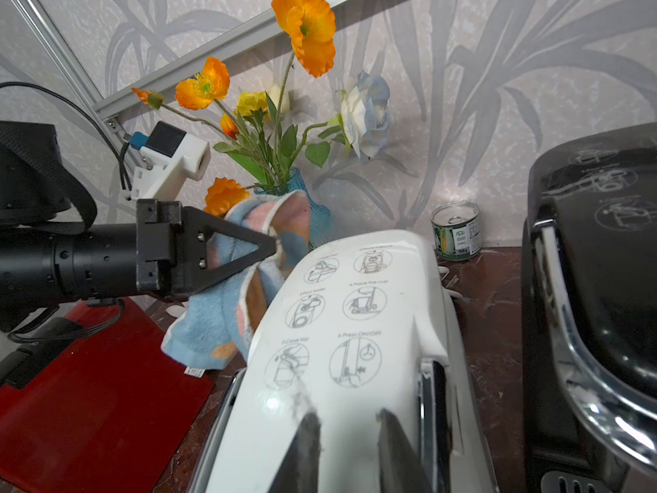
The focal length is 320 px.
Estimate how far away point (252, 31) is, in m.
0.465
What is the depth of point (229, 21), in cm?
50.6
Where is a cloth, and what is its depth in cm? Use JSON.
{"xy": [212, 330], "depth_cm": 27.3}
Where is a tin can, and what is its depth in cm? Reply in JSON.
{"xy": [454, 218], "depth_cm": 50.4}
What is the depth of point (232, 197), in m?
0.323
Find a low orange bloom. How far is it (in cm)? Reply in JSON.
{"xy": [196, 91], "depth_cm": 31.0}
